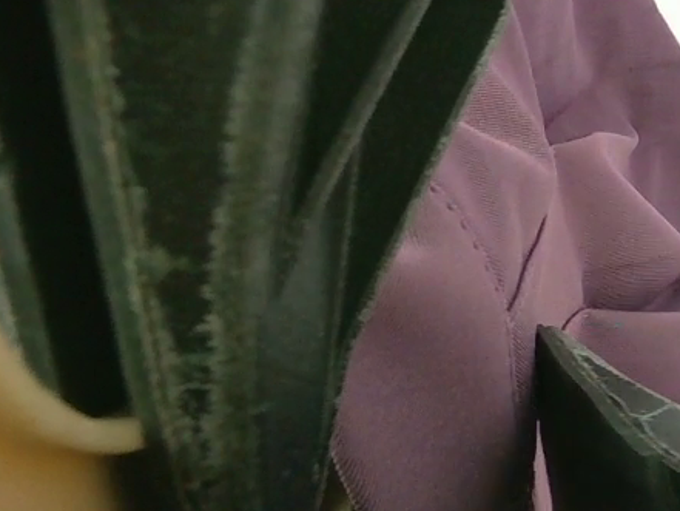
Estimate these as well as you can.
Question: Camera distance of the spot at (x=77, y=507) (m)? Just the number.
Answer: 0.057

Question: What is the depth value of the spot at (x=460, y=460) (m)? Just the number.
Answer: 0.102

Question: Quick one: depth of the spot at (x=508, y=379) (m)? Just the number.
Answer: 0.111

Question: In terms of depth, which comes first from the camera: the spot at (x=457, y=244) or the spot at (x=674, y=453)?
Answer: spot at (x=674, y=453)

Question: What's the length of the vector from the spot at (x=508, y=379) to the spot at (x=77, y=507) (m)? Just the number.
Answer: 0.074

